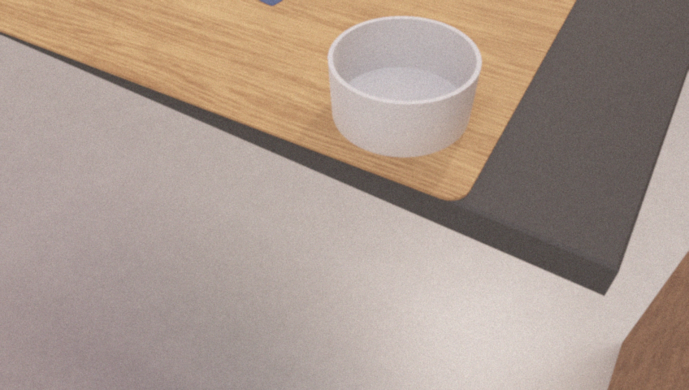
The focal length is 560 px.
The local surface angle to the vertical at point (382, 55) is 2°.
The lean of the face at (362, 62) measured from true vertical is 2°.
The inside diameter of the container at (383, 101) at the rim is 9.1 cm.
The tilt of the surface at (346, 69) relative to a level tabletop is 88°.
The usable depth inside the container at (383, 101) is 3.9 cm.
